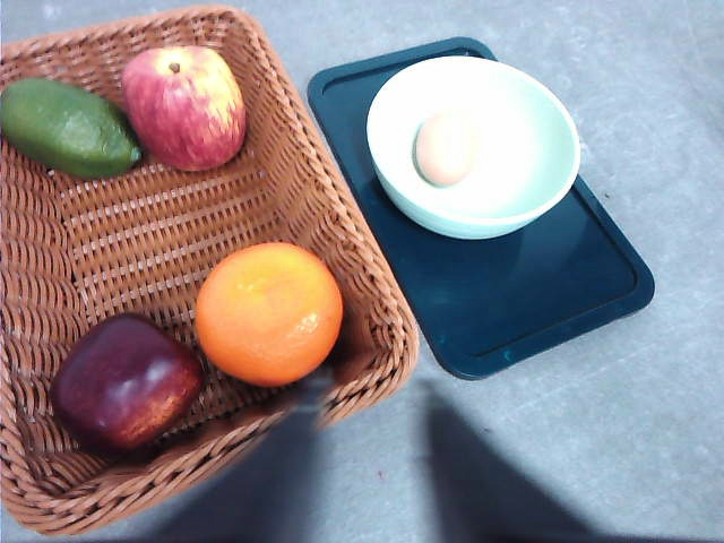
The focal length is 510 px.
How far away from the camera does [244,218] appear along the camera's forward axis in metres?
0.34

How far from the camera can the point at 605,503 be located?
290mm

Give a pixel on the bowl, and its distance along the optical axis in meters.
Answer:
(509, 169), 0.373 meters

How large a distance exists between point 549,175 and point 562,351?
0.11 meters

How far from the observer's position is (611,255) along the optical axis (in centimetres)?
36.3

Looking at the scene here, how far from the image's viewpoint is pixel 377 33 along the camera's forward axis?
450 millimetres

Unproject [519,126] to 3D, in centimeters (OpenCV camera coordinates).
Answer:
(10.4, -10.5, 37.5)

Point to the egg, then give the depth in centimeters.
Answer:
(445,148), 37.9 centimeters

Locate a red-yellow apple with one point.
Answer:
[184, 104]

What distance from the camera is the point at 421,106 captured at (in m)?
0.37

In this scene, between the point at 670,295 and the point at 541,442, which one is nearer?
the point at 541,442

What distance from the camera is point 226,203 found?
346 millimetres

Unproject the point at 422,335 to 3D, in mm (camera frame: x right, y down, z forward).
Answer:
(29, 41, 327)

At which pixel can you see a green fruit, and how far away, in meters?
(65, 127), 0.303 meters

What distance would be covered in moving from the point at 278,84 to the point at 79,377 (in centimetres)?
20.6

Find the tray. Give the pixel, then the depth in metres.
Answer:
(543, 295), 0.344 metres

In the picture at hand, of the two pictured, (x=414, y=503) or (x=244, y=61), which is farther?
(x=244, y=61)

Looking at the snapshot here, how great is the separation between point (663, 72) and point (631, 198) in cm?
15.0

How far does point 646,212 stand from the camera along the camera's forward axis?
38.9 centimetres

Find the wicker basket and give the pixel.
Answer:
(136, 226)

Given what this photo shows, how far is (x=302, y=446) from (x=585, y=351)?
28.3 cm

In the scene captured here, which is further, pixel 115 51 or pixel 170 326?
pixel 115 51

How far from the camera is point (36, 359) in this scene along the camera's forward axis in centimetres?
25.7
